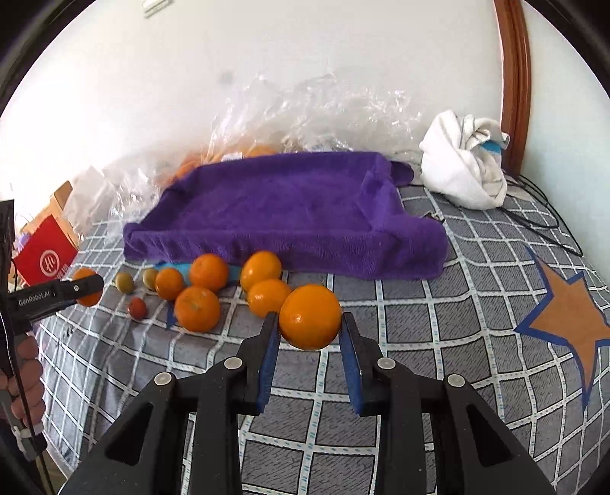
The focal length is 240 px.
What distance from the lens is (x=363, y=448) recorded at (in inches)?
4.12

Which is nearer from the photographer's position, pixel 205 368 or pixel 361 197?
pixel 205 368

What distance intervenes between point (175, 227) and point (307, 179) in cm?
21.2

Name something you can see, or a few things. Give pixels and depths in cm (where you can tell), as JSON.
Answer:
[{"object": "crumpled white cloth", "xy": [463, 160], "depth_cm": 22.7}, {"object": "red box", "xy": [46, 255]}, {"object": "purple towel", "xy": [290, 206], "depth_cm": 29.3}, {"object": "smaller orange", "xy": [310, 317], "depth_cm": 10.0}]

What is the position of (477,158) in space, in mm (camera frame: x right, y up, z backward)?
(210, 127, -220)

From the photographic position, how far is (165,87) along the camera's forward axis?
37.5cm

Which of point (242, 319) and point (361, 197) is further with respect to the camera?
point (361, 197)

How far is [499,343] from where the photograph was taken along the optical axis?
12.7 centimetres

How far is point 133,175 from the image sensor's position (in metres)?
0.381

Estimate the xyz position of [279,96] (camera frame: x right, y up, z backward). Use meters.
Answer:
(-0.059, 0.318, -0.376)

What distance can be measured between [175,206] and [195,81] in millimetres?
327

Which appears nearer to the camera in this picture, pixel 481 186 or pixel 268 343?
pixel 268 343

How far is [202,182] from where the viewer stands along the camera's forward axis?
38.0 centimetres

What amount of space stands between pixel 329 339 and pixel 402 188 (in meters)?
0.269

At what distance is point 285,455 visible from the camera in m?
0.107

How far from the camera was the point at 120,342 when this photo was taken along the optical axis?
0.176 metres

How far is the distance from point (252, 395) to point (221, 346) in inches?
4.90

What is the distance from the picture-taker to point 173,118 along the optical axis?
436 mm
